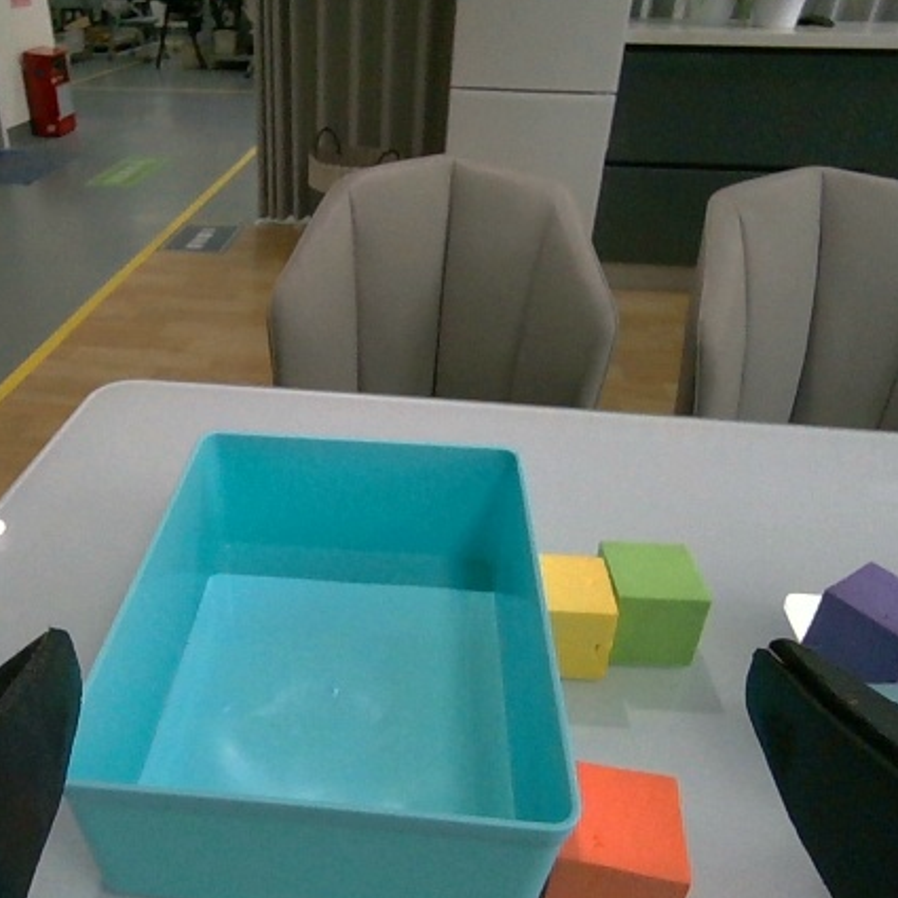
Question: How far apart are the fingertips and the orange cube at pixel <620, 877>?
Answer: 35.2 centimeters

